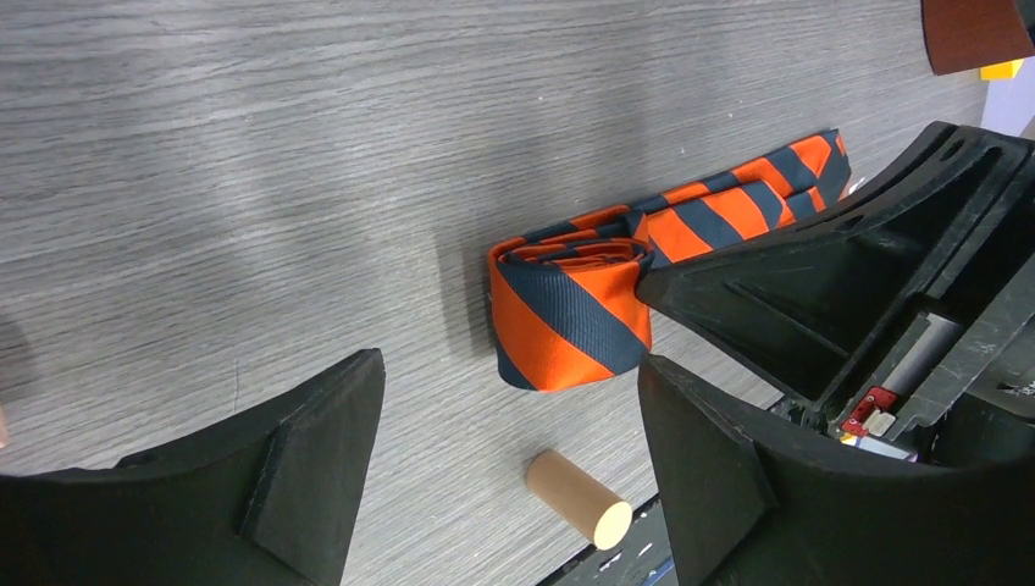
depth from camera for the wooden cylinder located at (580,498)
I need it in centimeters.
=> ~24.0 cm
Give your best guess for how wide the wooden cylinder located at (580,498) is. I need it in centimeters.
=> ~2.3 cm
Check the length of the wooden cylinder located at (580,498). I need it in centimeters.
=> ~5.6 cm
